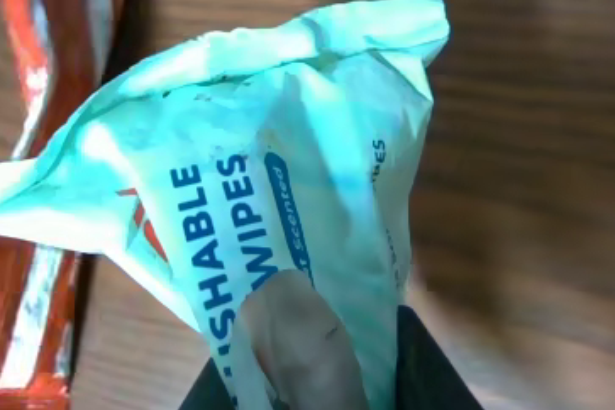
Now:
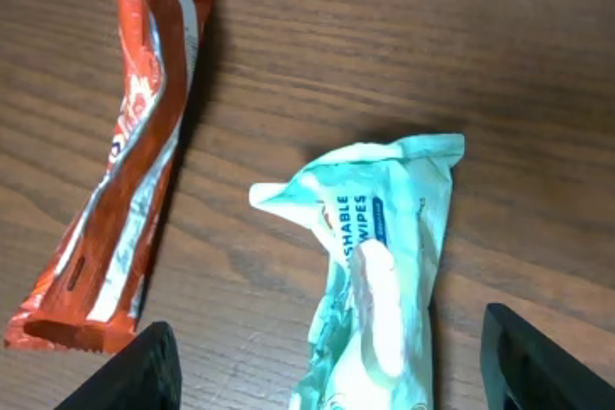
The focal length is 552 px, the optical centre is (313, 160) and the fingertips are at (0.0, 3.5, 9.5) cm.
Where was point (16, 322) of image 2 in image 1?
out of view
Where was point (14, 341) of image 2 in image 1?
out of view
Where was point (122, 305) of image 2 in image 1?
[44, 365]
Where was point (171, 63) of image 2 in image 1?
[68, 46]
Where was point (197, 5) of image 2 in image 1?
out of view
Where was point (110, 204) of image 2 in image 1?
[3, 243]
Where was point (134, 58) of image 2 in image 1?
[25, 43]
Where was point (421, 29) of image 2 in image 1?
out of view
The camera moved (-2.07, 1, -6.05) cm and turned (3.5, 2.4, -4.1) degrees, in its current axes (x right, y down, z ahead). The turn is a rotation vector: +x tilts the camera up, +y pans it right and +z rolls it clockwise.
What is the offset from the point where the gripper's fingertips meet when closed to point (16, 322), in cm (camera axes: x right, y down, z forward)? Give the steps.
In image 1: out of view, so can't triangulate
Depth ≈ 21.3 cm
Right of the camera = (x − centre x) × depth ÷ focal length = (16 − 313) × 21.3 ÷ 552 = -11.5 cm
Down from the camera = (y − centre y) × depth ÷ focal length = (322 − 160) × 21.3 ÷ 552 = 6.3 cm
From the fingertips = (right, down, depth) − fingertips = (-11.5, 6.3, 21.3) − (0.0, 3.5, 9.5) = (-11.5, 2.8, 11.8) cm
Would closing now pinch that exact spot? no
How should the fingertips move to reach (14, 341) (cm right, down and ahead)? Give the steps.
In image 1: out of view, so can't triangulate
Depth ≈ 21.2 cm
Right of the camera = (x − centre x) × depth ÷ focal length = (14 − 313) × 21.2 ÷ 552 = -11.5 cm
Down from the camera = (y − centre y) × depth ÷ focal length = (341 − 160) × 21.2 ÷ 552 = 7.0 cm
From the fingertips = (right, down, depth) − fingertips = (-11.5, 7.0, 21.2) − (0.0, 3.5, 9.5) = (-11.5, 3.5, 11.7) cm
Would closing now pinch that exact spot? no
